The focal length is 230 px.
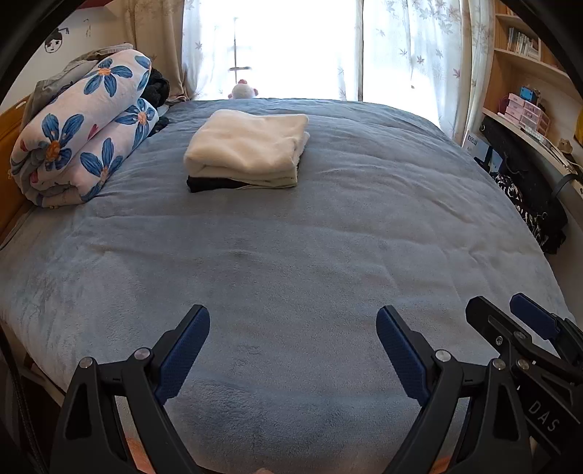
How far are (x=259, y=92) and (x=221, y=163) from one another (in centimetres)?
108.9

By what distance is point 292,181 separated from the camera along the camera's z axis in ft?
1.586

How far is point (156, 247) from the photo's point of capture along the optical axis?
0.362 meters

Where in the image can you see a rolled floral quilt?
[80, 135]

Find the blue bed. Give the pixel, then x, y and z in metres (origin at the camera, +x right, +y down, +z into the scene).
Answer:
(292, 255), at (0.001, 0.029, 0.352)

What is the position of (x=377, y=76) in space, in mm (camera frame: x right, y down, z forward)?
(500, -945, 1005)

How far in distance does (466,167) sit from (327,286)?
814 mm

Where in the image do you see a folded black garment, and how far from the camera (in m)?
(208,184), 0.492 m

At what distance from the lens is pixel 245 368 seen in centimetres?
22.6

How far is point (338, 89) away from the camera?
3.708ft

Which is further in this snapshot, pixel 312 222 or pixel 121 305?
pixel 312 222

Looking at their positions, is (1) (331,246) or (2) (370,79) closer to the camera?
(1) (331,246)

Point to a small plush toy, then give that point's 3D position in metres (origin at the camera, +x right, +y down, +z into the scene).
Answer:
(242, 90), at (-0.300, -0.918, 1.169)

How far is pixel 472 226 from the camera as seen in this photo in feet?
1.420

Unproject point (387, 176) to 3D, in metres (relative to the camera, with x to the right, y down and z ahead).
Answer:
(0.255, -0.162, 0.547)

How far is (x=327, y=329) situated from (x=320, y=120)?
2.626ft

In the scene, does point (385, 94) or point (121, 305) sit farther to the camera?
point (385, 94)

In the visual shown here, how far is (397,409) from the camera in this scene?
0.599 ft

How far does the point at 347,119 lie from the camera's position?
858 mm

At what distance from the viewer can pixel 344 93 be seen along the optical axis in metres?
1.141

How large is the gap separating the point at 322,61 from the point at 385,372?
1.423 m

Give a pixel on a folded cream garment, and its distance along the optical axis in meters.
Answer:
[250,146], 0.483 meters
